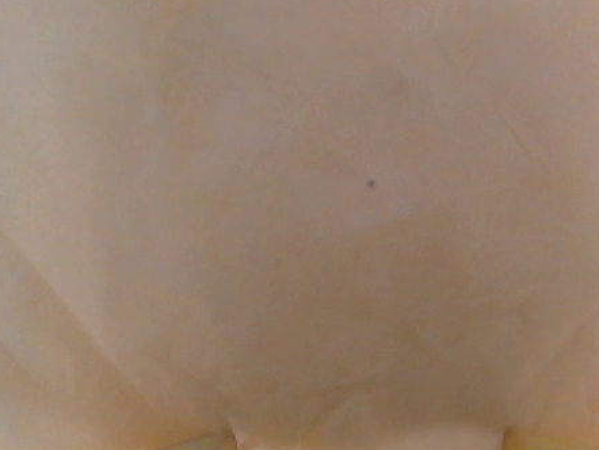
> Give me the range from the camera to point (582, 428).
8.0 cm
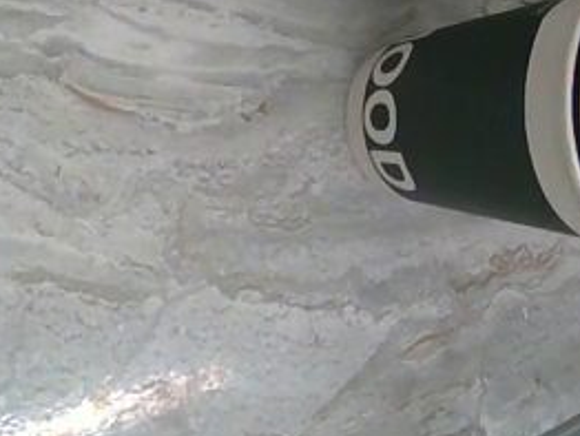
> Give me the range from the camera to point (200, 160).
29.6 cm
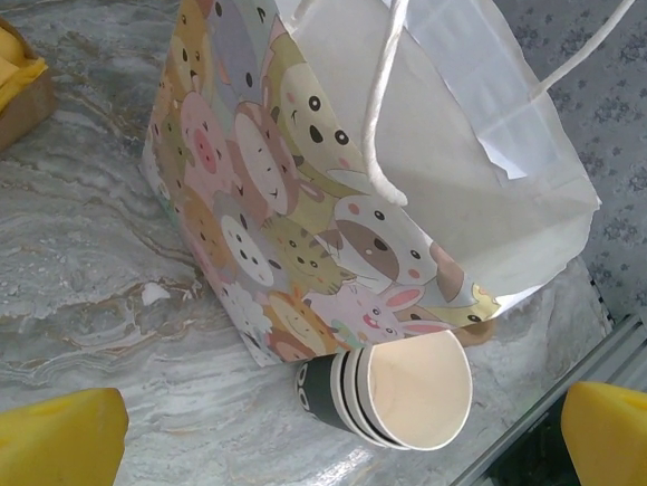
> Give me the range from the camera to point (327, 254).
21.0 cm
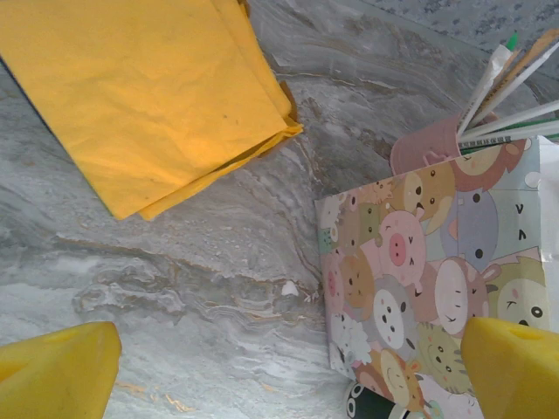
> Give me the range from the camera to point (110, 47).
30.9 cm
